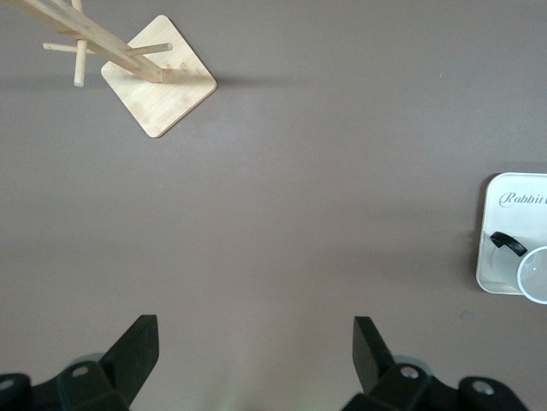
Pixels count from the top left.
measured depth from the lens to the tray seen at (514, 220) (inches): 23.3
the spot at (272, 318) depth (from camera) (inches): 25.8
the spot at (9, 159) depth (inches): 25.7
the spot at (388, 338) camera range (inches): 25.3
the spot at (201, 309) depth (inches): 26.1
